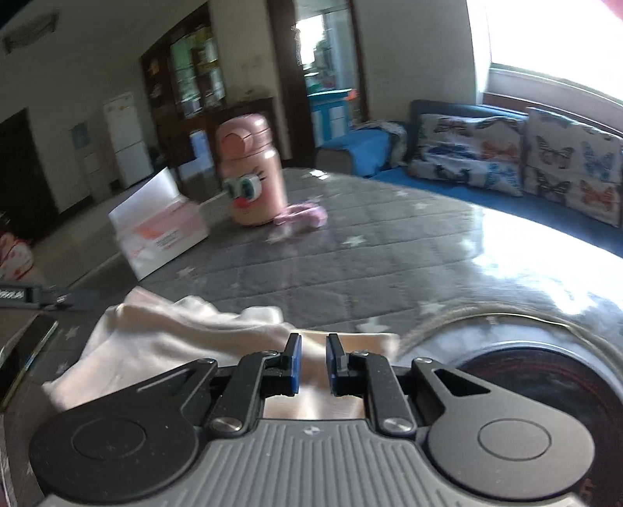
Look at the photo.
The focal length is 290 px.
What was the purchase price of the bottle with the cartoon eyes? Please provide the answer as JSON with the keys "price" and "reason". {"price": null, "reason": "The purchase price cannot be determined from the photo."}
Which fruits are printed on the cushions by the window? None; the prints are butterflies.
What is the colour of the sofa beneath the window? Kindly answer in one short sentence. The sofa is blue.
distance the grey quilted table cover near x=311, y=273 and the spot at pixel x=65, y=250 12.1 ft
